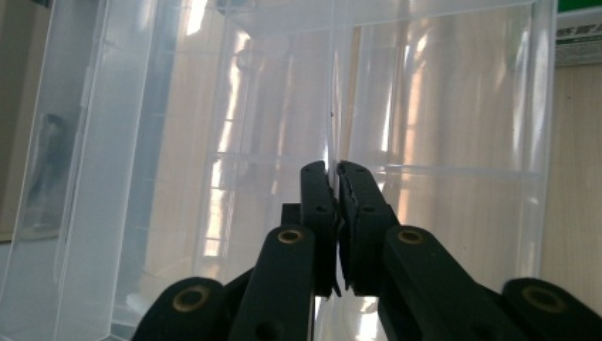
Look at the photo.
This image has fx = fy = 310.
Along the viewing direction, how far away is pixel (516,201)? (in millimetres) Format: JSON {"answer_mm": 233}
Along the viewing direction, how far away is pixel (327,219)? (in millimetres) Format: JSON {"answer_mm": 86}
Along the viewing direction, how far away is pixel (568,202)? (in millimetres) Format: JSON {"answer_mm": 223}
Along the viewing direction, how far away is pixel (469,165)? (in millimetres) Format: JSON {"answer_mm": 246}
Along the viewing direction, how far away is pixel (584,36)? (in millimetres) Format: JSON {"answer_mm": 189}
